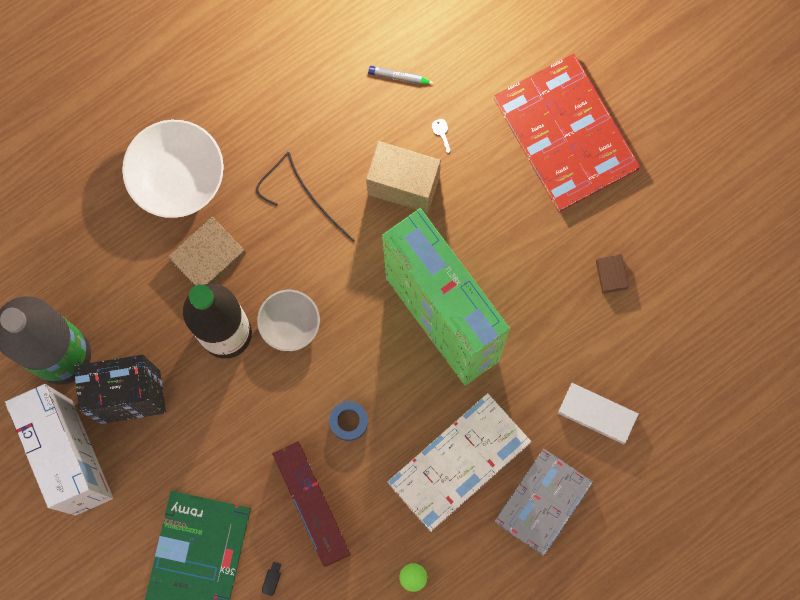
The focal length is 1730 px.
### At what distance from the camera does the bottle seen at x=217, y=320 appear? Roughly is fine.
2.3 metres

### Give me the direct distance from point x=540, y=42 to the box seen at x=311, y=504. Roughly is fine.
0.8 metres

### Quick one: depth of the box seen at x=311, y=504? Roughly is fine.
2.4 metres

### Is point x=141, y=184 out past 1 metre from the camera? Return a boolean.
true

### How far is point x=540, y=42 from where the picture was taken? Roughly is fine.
2.6 metres

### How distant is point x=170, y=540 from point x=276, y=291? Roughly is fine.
0.4 metres

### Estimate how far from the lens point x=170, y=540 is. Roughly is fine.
2.5 metres

